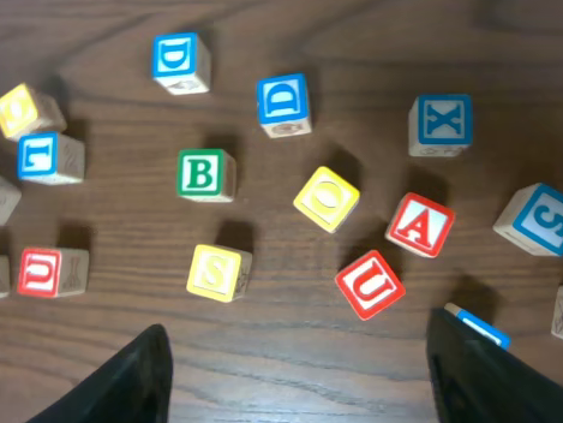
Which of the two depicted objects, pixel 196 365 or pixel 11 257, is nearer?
pixel 196 365

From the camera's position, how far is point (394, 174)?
0.841 ft

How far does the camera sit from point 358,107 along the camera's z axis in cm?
26.5

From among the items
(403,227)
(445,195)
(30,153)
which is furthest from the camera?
(30,153)

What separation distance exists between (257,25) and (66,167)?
0.561 ft

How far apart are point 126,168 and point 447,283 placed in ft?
0.777

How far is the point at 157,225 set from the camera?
281mm

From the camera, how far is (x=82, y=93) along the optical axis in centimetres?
30.3

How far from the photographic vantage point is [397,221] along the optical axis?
0.733 ft

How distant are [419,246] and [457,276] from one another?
0.148ft

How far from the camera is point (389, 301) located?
22.0cm

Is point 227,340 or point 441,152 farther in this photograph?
point 227,340

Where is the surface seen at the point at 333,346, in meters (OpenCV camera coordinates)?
(0.033, 0.087, 0.252)

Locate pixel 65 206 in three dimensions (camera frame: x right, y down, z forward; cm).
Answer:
(-16.4, -0.4, 29.5)

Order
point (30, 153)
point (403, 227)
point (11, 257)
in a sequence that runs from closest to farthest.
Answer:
point (403, 227) → point (30, 153) → point (11, 257)

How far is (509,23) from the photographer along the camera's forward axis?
25.5 cm

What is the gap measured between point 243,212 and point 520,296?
0.605 feet

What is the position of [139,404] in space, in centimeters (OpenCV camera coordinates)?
(-2.9, 3.9, 7.9)

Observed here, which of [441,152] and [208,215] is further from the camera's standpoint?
[208,215]

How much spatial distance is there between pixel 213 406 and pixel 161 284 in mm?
90

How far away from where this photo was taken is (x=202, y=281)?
240mm

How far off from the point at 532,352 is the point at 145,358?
0.790ft

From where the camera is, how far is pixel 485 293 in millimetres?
239
